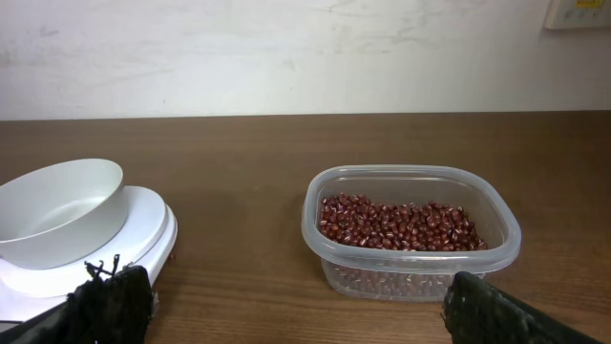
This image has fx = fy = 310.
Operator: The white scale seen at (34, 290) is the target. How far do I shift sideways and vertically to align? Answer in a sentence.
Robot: The in-plane displacement between the gripper axis and the white scale seen at (34, 290) amounts to 217 millimeters left and 119 millimeters down.
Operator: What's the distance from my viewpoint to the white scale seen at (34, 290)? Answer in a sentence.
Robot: The image puts the white scale seen at (34, 290) at a depth of 248 millimeters.
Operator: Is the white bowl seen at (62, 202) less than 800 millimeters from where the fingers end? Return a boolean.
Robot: true
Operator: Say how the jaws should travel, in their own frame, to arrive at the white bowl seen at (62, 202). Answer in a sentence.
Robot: In the end effector's own frame, reaching the white bowl seen at (62, 202) takes a move of 255 millimeters left, 93 millimeters down and 207 millimeters forward.
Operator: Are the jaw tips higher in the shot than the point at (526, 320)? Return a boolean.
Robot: True.
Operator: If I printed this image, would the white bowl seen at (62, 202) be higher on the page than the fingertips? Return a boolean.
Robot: True.
